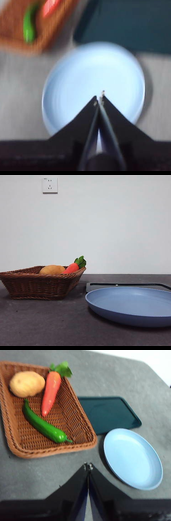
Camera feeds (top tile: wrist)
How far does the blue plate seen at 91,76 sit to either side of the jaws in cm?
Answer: 1.6 centimeters to the left.
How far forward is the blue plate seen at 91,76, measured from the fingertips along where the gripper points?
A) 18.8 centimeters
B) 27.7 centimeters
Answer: B
